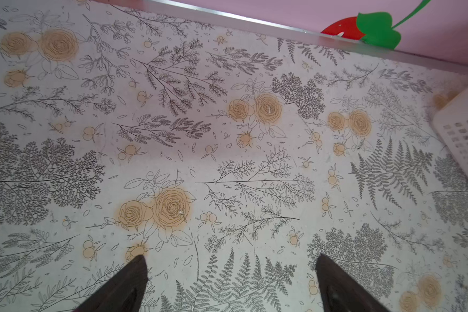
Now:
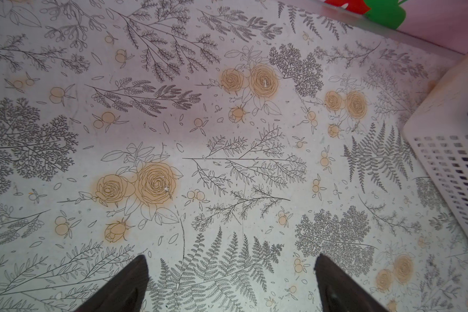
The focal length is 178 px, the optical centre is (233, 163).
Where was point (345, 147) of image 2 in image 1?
[352, 164]
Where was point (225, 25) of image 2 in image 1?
[230, 63]
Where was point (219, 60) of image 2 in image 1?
[226, 92]
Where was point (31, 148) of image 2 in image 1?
[66, 180]
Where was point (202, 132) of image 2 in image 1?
[213, 158]
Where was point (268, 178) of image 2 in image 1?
[277, 198]
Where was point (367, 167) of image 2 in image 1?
[378, 183]
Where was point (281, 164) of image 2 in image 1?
[289, 184]
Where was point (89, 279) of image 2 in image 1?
hidden
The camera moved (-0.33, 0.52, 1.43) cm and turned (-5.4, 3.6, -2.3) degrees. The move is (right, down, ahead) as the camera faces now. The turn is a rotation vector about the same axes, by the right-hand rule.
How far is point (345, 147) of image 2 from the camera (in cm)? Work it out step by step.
Match in image 1: (352, 164)
Lens distortion: small
With the camera's turn undone = (352, 164) rotated by (5.4, -3.6, 2.3) degrees = (337, 152)
Disparity in x = 337 - 345 = -8 px, too small to triangulate
Depth ≈ 25.3 cm
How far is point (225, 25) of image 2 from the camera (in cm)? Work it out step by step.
Match in image 1: (230, 63)
Lens distortion: small, but non-square pixels can throw off triangulation
Depth ≈ 21.9 cm
